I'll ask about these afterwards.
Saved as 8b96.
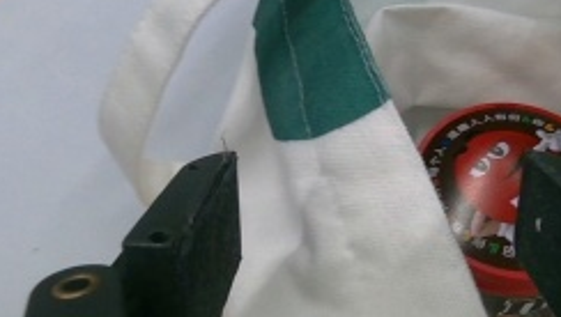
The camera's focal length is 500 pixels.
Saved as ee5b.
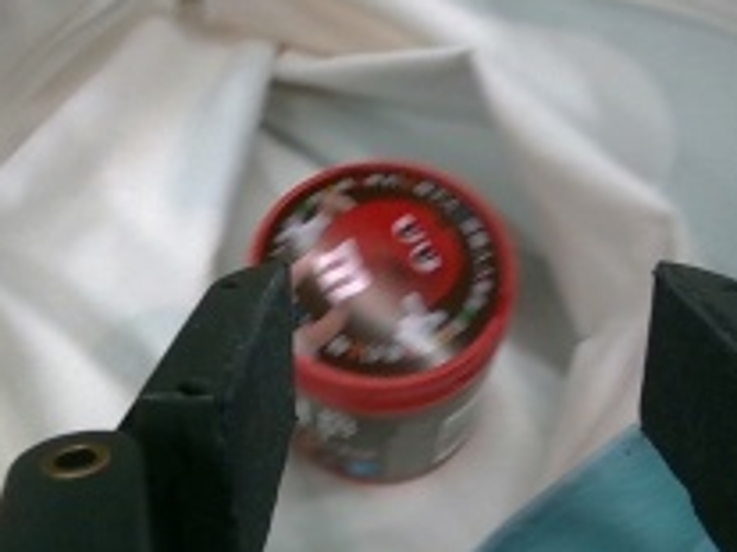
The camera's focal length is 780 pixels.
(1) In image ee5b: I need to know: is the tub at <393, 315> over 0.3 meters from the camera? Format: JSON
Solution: {"value": false}
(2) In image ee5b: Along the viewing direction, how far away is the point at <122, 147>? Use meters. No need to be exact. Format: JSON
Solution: {"value_m": 0.25}
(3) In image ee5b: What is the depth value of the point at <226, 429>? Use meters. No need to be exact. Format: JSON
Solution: {"value_m": 0.07}
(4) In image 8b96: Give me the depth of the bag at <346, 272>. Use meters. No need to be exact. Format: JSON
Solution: {"value_m": 0.12}
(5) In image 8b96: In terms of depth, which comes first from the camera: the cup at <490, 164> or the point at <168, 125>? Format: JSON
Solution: {"value": "cup at <490, 164>"}
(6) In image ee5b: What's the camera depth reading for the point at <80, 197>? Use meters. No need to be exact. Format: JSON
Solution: {"value_m": 0.24}
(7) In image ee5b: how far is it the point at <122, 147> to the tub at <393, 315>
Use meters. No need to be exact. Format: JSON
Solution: {"value_m": 0.12}
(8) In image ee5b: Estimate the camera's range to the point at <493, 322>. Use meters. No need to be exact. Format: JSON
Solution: {"value_m": 0.18}
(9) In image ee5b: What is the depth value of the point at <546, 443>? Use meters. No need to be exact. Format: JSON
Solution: {"value_m": 0.23}
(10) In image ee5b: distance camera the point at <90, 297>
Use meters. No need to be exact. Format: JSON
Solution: {"value_m": 0.22}
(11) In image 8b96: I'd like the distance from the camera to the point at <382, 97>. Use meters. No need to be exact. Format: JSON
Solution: {"value_m": 0.12}
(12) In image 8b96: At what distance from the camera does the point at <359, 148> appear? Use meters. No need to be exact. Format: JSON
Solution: {"value_m": 0.12}
